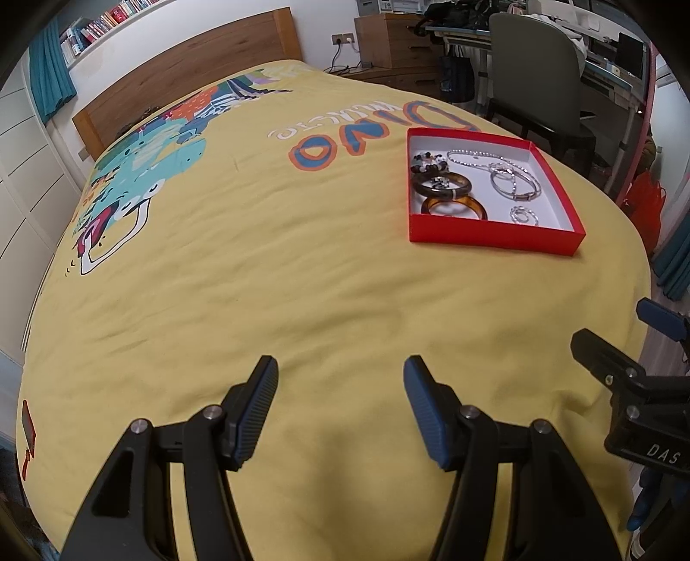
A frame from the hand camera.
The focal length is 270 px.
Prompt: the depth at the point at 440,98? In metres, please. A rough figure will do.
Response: That's 1.45 m.

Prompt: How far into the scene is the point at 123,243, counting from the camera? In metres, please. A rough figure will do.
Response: The point at 123,243 sits about 0.36 m away.

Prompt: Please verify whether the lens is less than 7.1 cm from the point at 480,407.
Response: No.

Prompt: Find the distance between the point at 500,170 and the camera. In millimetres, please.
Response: I'd say 304 mm.

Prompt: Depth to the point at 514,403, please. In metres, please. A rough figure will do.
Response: Looks like 0.15 m.

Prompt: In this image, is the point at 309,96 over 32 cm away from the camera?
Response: Yes.

